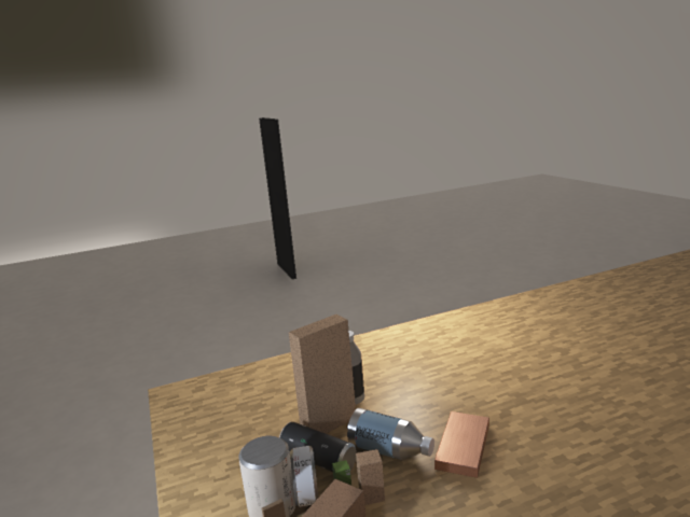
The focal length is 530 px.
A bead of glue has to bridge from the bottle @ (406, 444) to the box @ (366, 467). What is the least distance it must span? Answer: 5.4 cm
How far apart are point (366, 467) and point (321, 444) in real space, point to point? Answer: 11.4 cm
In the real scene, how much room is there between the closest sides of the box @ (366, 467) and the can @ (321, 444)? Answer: 3.7 cm
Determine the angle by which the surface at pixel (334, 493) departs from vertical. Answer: 90°
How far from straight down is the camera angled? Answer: 72°
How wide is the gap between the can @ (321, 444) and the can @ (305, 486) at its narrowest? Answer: 1.3 cm
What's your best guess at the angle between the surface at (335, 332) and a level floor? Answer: 90°
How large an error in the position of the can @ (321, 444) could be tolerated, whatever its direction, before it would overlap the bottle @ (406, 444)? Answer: 1.5 cm
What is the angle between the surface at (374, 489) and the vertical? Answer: 0°
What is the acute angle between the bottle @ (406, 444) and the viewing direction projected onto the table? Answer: 59°
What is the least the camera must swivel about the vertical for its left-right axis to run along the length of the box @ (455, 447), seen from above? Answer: 68°
